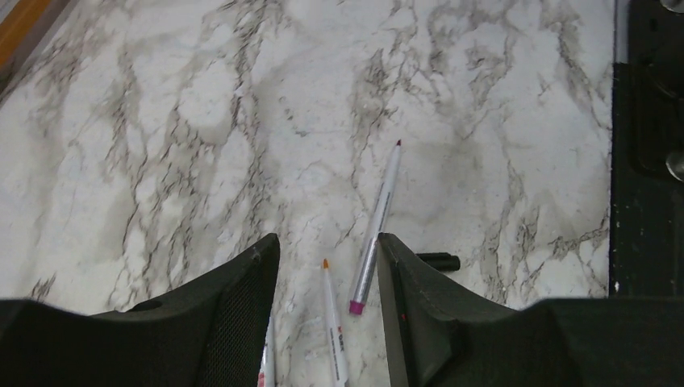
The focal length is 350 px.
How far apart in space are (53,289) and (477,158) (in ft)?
1.048

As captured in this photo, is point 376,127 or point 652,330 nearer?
point 652,330

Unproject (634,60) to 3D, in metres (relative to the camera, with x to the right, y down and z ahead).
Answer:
(0.260, -0.123, 0.311)

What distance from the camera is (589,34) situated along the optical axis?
1.069 ft

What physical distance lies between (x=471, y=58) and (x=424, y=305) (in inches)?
11.63

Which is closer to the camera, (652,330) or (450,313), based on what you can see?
(652,330)

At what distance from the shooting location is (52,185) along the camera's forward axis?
0.845 feet

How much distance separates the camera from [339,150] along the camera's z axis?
276 millimetres

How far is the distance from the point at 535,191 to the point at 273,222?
202 mm

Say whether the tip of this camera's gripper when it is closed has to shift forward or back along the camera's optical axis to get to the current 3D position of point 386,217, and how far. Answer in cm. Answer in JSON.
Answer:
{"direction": "forward", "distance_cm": 10.6}

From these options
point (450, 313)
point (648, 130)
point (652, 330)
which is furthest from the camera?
point (648, 130)

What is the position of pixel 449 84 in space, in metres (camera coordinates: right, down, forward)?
(0.090, -0.098, 0.301)

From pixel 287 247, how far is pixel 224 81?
6.05 inches

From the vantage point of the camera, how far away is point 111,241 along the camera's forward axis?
0.805 ft

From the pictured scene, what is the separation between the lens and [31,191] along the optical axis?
0.256 meters

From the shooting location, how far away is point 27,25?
0.286m

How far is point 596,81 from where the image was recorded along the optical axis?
0.308 meters

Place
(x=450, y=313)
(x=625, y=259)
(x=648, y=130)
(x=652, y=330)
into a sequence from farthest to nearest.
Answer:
(x=648, y=130) > (x=625, y=259) > (x=450, y=313) > (x=652, y=330)

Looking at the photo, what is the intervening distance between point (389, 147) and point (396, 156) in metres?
0.012

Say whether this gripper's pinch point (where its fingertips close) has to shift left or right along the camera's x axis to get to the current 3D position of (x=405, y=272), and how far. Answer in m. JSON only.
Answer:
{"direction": "right", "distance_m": 0.024}

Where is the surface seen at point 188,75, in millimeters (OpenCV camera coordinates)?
(-133, -104, 294)

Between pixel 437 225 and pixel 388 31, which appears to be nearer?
pixel 437 225

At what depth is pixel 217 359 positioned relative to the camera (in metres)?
0.073

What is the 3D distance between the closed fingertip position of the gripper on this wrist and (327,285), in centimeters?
9.6

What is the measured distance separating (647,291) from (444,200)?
0.154 m

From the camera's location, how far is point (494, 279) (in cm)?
24.6

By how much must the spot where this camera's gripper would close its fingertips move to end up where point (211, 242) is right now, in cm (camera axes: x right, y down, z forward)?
(-8.8, 1.3, 9.9)
